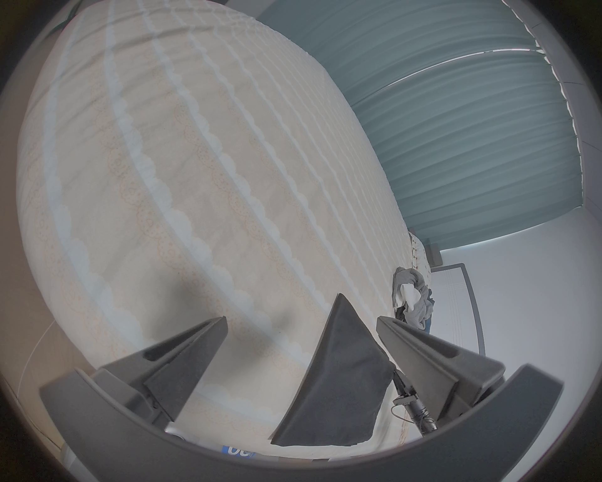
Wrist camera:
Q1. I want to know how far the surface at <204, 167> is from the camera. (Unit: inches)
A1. about 5.3 inches

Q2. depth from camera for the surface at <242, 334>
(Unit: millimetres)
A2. about 126 millimetres

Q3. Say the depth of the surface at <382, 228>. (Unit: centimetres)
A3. about 56.0 centimetres

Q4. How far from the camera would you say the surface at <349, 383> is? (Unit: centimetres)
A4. about 19.6 centimetres

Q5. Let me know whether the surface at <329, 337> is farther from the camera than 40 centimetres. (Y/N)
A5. N

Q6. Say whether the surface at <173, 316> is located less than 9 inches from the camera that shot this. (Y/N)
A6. Y

